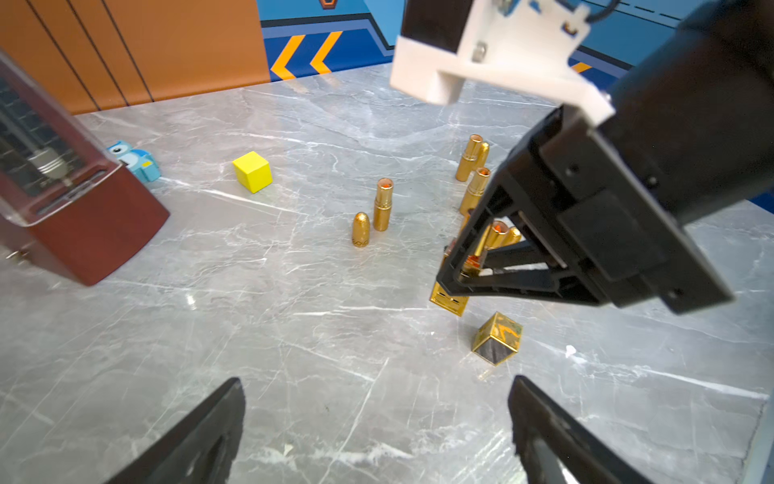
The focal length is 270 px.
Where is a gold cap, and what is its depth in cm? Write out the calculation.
Pixel: (361, 224)
Endpoints: (360, 247), (361, 212)
Size in the image = √((361 - 360)² + (247 - 212)²) = 35 px
True size ≈ 3.7 cm
Distance = focal length · true size / size in the image = 270 · 3.7 / 35 = 28.5 cm
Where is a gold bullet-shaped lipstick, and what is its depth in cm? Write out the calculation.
Pixel: (383, 204)
Endpoints: (379, 230), (386, 178)
Size in the image = √((386 - 379)² + (230 - 178)²) = 52 px
True size ≈ 5.9 cm
Distance = focal length · true size / size in the image = 270 · 5.9 / 52 = 30.6 cm
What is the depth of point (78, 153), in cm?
21.4
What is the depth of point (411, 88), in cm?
12.9
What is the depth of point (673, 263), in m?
0.084
